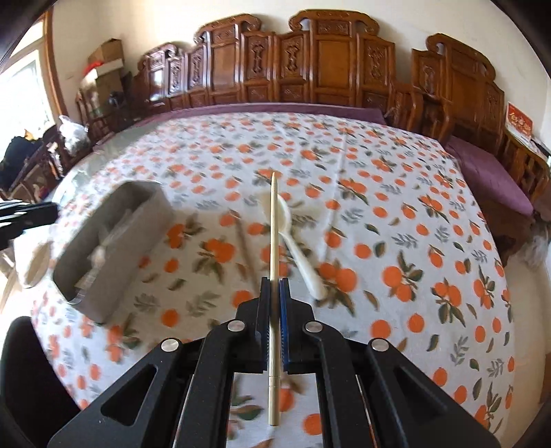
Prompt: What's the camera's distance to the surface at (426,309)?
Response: 0.168 m.

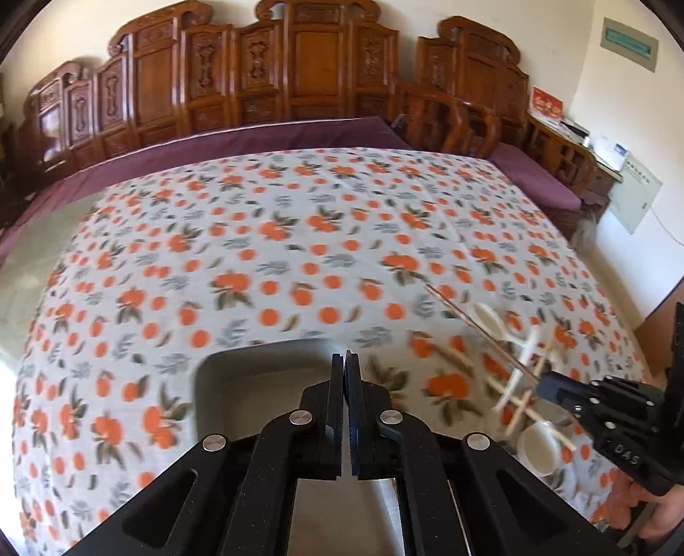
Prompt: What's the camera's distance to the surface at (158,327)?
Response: 0.252 m.

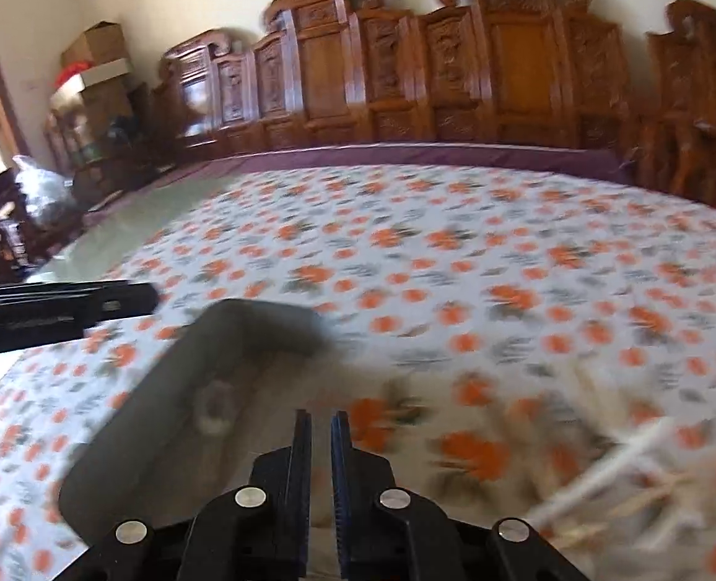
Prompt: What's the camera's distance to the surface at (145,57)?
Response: 1.557 m.

